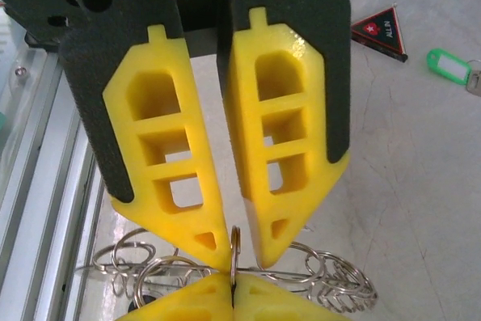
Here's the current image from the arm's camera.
> Would moving the gripper left in the camera's view bring it closer to the black triangular tag @ (377, 32)?
no
> Would shoving the black triangular tag @ (377, 32) leftward bring it closer to the middle of the picture?
yes
> From the camera's view, does the green-tagged key @ (442, 61) add to the count of things on the gripper's right side?
yes
